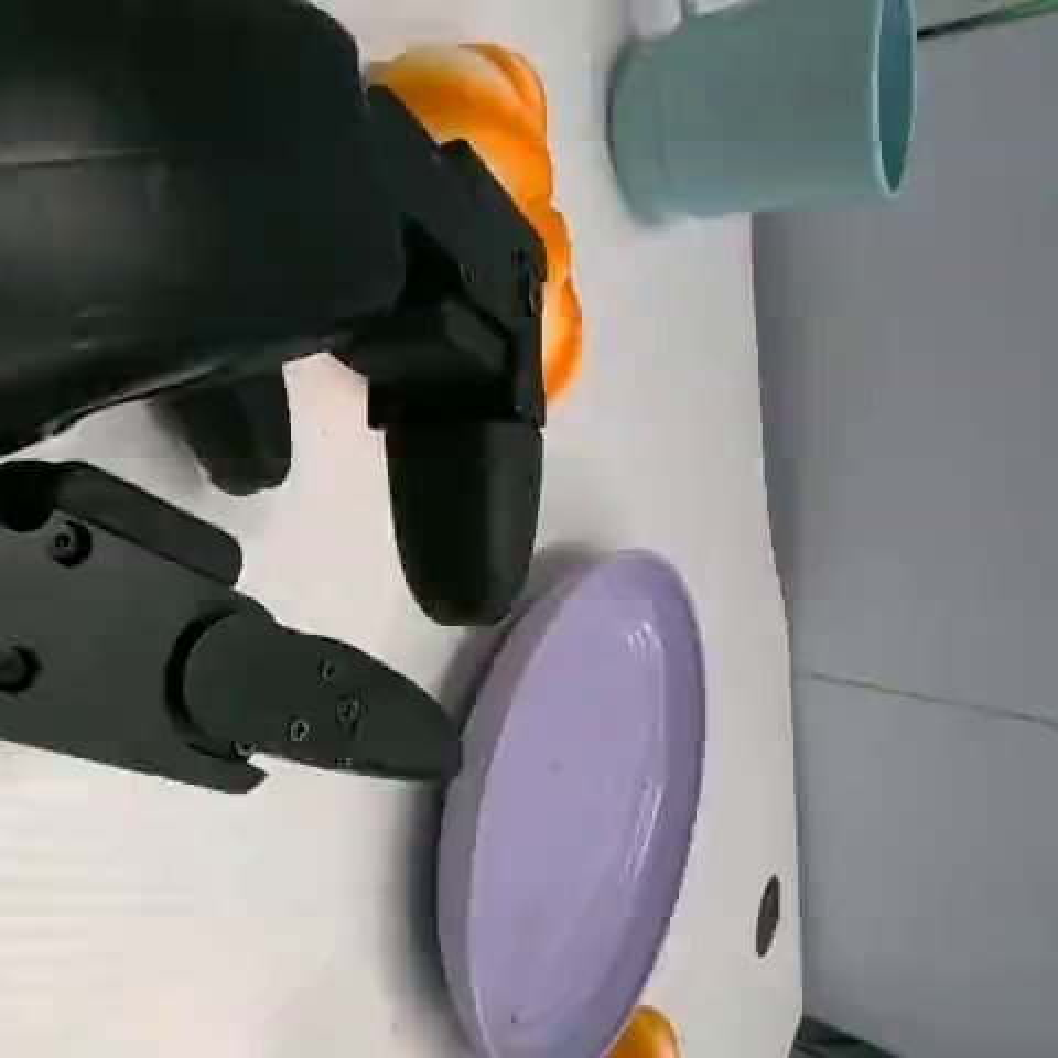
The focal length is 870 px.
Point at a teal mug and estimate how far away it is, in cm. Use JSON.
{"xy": [770, 100], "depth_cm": 27.1}
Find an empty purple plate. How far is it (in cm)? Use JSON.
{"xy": [583, 818], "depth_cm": 34.5}
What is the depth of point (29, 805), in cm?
16.6
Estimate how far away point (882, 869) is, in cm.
60.9
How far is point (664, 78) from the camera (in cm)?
29.3
